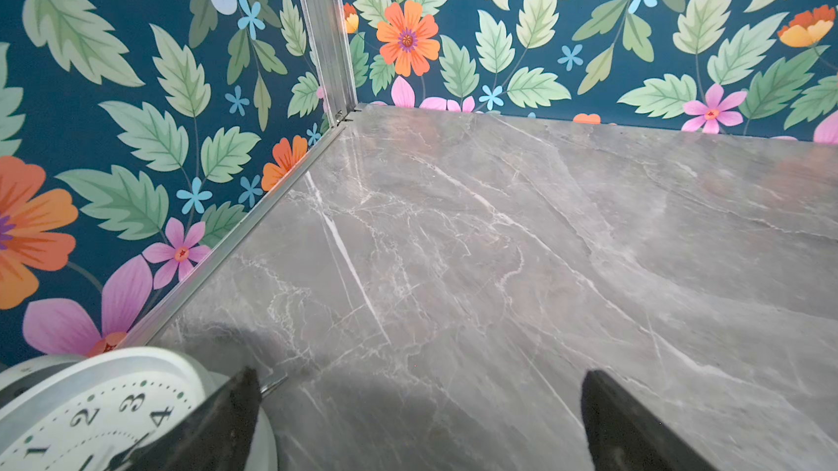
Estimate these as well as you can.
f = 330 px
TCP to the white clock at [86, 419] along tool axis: 0.021 metres.
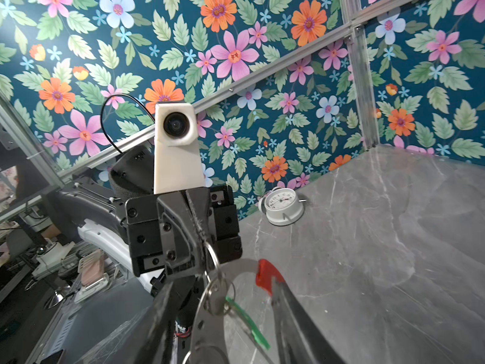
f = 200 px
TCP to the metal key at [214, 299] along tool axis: 0.005 metres.
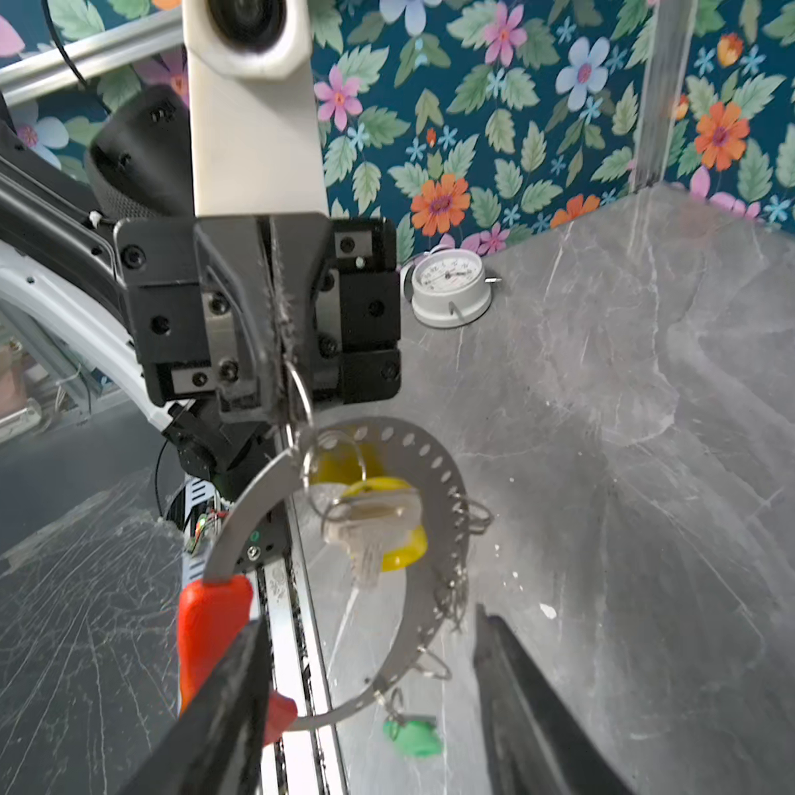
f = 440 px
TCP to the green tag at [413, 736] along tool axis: 0.113 metres.
